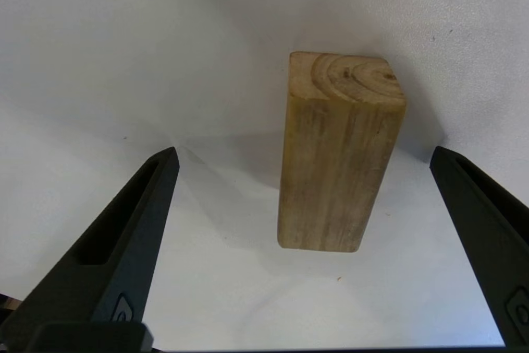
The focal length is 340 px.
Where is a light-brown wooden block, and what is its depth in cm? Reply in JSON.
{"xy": [336, 153], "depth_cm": 9.0}
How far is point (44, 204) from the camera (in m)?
0.148
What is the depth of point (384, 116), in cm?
8.2
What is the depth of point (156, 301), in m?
0.203
